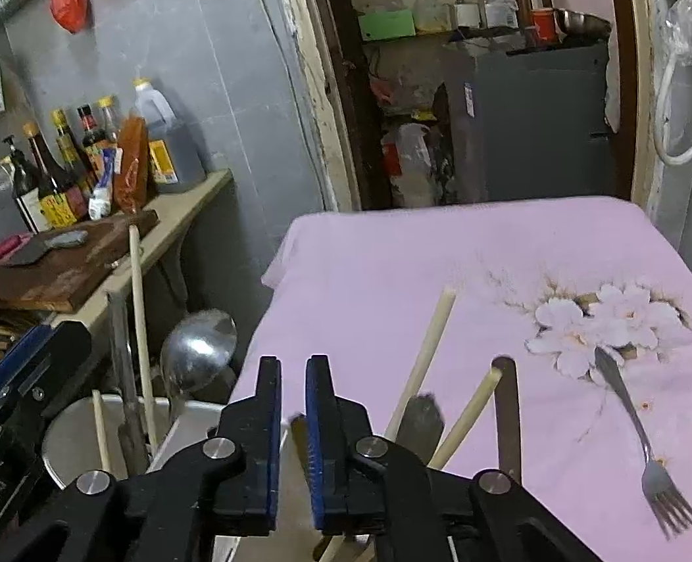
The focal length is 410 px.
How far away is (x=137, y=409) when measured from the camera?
6.84 inches

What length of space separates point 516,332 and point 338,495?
1.032 ft

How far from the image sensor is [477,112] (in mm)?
1048

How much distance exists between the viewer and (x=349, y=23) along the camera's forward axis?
1.346 meters

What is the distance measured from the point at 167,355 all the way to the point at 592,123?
4.126ft

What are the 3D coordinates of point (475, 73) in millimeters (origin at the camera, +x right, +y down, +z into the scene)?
(369, -547, 954)

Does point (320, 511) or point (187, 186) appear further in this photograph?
point (187, 186)

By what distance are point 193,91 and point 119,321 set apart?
0.725 m

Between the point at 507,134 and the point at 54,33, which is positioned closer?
the point at 54,33

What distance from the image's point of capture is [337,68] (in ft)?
2.517

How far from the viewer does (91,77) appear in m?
0.713

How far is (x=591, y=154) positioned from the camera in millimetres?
1034

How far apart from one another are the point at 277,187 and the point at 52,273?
49.5cm

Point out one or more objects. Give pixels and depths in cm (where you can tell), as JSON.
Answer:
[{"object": "pink flowered tablecloth", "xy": [414, 269], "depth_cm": 43.9}, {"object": "fork", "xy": [658, 482]}]

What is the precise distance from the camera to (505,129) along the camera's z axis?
1034 mm

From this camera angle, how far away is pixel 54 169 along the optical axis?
680 millimetres

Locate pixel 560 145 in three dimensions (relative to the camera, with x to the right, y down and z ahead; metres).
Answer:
(0.652, -0.386, 1.035)

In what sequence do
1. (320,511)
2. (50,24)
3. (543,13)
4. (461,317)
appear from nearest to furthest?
(320,511) → (461,317) → (50,24) → (543,13)
